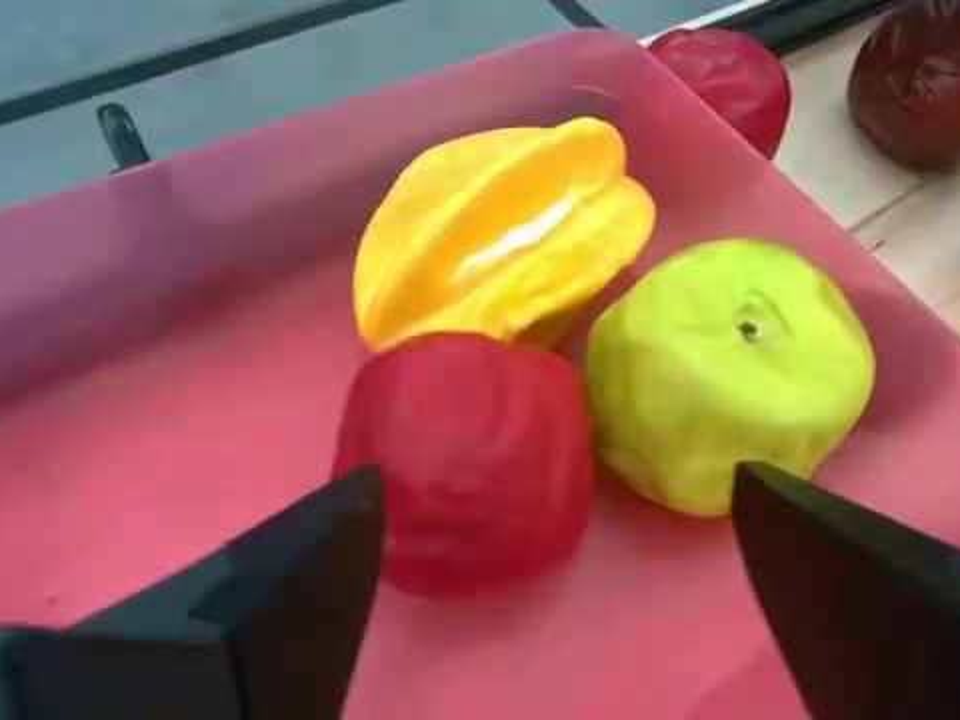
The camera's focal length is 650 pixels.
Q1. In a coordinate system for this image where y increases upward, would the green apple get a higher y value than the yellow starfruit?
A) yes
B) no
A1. B)

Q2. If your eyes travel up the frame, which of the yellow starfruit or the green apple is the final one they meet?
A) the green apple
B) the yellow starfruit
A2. B)

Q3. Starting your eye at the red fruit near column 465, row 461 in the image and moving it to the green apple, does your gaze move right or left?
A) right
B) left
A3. A)

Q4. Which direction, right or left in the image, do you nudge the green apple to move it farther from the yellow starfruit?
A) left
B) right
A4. B)

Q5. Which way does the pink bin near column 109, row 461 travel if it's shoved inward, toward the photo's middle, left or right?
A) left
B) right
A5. B)

